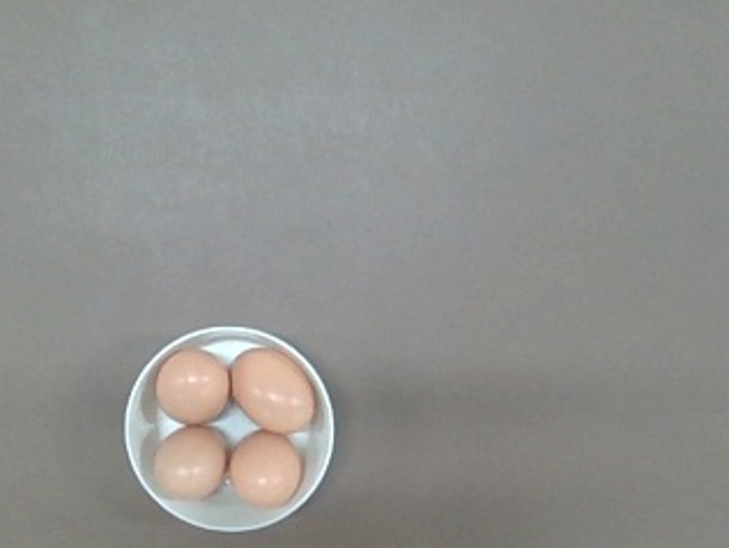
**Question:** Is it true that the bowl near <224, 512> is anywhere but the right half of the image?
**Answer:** Yes.

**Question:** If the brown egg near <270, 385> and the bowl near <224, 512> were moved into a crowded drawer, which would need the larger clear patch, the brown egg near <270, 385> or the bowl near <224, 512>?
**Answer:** The bowl.

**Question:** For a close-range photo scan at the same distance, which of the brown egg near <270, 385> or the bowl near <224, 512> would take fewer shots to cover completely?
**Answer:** The brown egg.

